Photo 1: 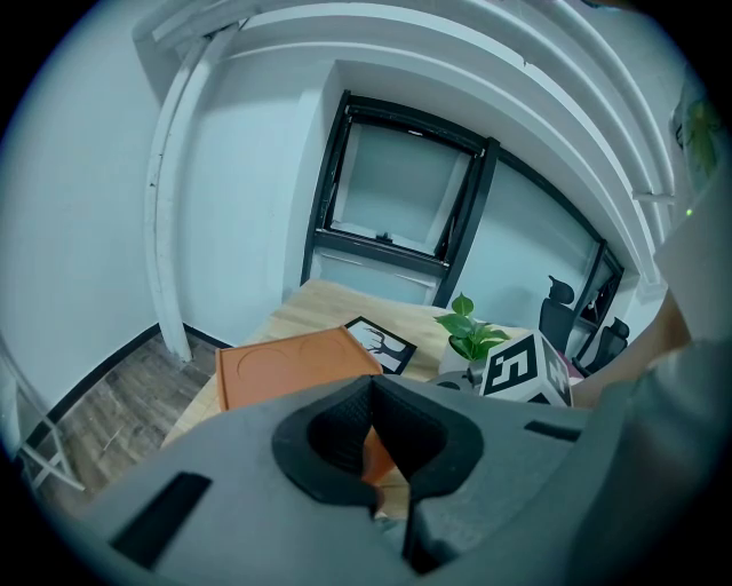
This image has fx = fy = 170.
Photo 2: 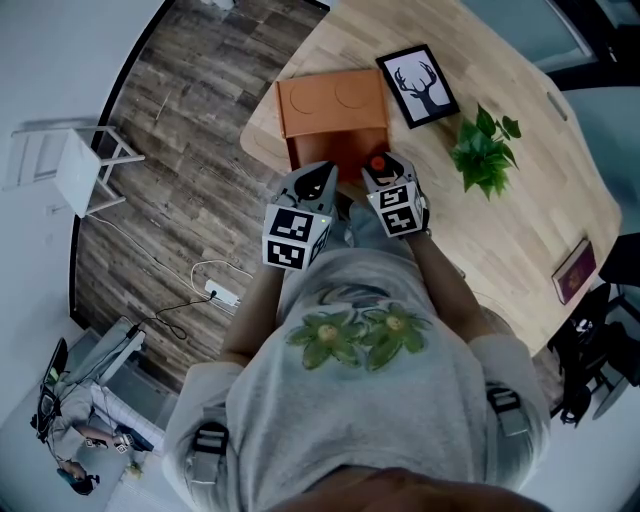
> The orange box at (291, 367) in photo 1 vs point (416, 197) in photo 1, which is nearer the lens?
The orange box at (291, 367) in photo 1
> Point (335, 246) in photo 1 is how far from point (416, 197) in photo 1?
0.631 m
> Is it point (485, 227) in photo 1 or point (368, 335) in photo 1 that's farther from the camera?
Point (485, 227) in photo 1
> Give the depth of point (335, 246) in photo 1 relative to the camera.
1.021 m
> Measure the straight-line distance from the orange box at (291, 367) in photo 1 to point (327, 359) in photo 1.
0.064 m
